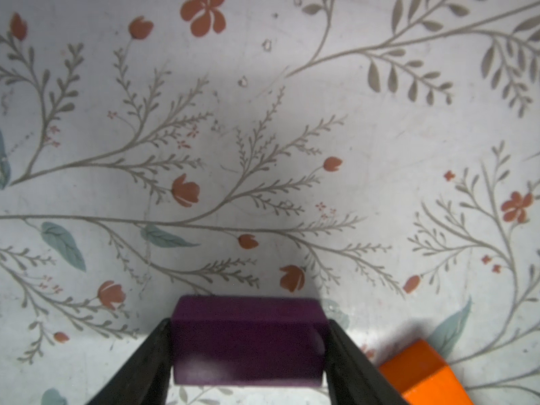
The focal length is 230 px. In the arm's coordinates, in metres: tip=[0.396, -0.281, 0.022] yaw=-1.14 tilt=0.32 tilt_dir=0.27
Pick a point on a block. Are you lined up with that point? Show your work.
Block: pixel (248, 346)
Going straight down, the gripper lands at: (249, 331)
Gap right in the picture ≈ 0.000 m
Gap up in the picture ≈ 0.001 m
Picture right, in the arm's axes = (cos(yaw), sin(yaw)) = (cos(-1.14), sin(-1.14)) = (0.418, -0.909)
Picture up, in the arm's axes = (-sin(yaw), cos(yaw)) = (0.909, 0.418)
Move = gap right × picture right + gap up × picture up = 0.000 × (0.418, -0.909) + 0.001 × (0.909, 0.418) = (0.001, 0.000) m
New position = tip + move = (0.396, -0.281) + (0.001, 0.000) = (0.397, -0.281) m
Distance to move = √(0.001² + 0.000²) = 0.001 m
Lined up (within 0.02 m)? 0.001 < 0.02, so yes
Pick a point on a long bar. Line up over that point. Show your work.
Long bar: pixel (424, 375)
Going straight down, the gripper lands at: (249, 331)
Gap right in the picture ≈ 0.071 m
Gap up in the picture ≈ -0.015 m
Picture right, in the arm's axes = (cos(yaw), sin(yaw)) = (cos(-1.14), sin(-1.14)) = (0.418, -0.909)
Picture up, in the arm's axes = (-sin(yaw), cos(yaw)) = (0.909, 0.418)
Move = gap right × picture right + gap up × picture up = 0.071 × (0.418, -0.909) + (-0.015) × (0.909, 0.418) = (0.016, -0.071) m
New position = tip + move = (0.396, -0.281) + (0.016, -0.071) = (0.412, -0.352) m
Distance to move = √(0.016² + (-0.071)²) = 0.073 m
Already lined up (within 0.02 m)? 0.073 ≥ 0.02, so no
